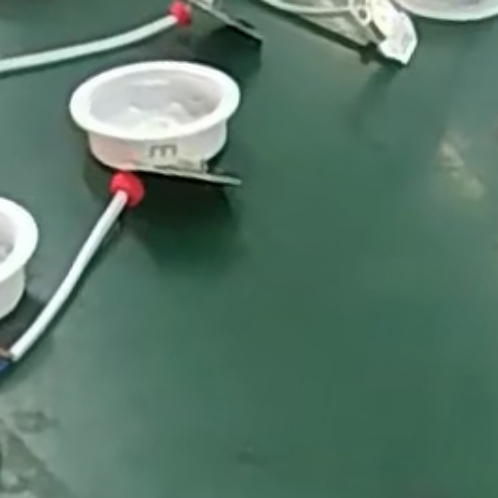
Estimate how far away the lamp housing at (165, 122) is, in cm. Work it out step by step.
Edge pixels: (68, 110), (237, 110)
Real size ≈ 7.6 cm
Apparent size = 237 - 68 = 169 px
Focal length ≈ 1240 px
Depth = focal length * real size / apparent size = 1240 * 7.6 / 169 = 55.8 cm
